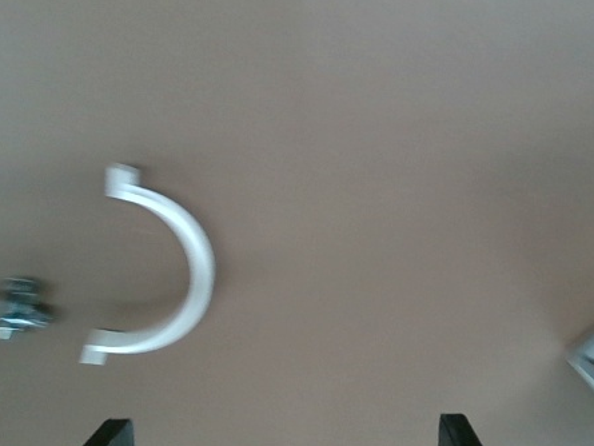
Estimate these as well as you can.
how far is the spot at (83,212) from the spot at (574,261) in real life
[inches]

Just about 19.3 in.

What distance is the spot at (583,271) from the camera at? [inches]

It's about 21.1 in away.

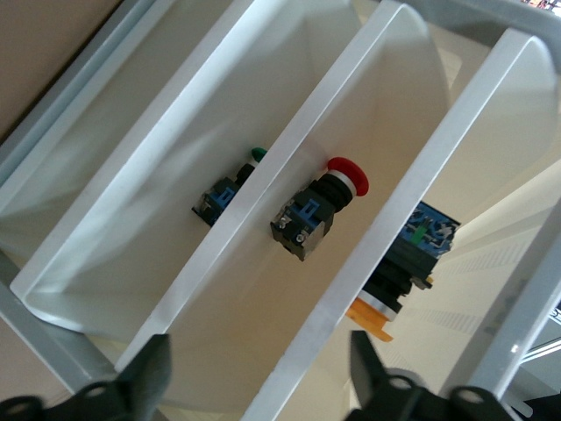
how far is the drawer @ (491,254) from the red-capped button @ (317,210) in real life
[inches]

Just about 4.4 in.

What distance is the spot at (209,382) from the camera at? [inches]

It's about 8.2 in away.

